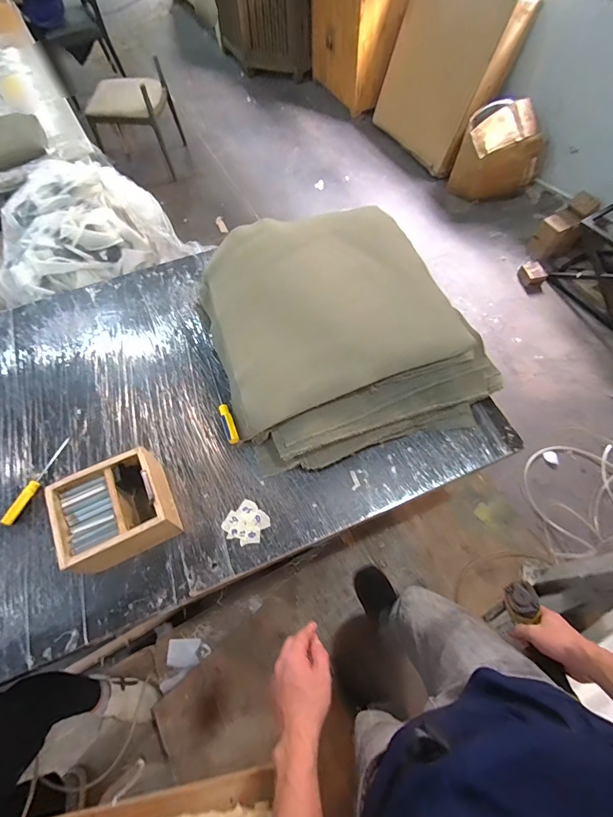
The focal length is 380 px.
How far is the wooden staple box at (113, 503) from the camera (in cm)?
85.4
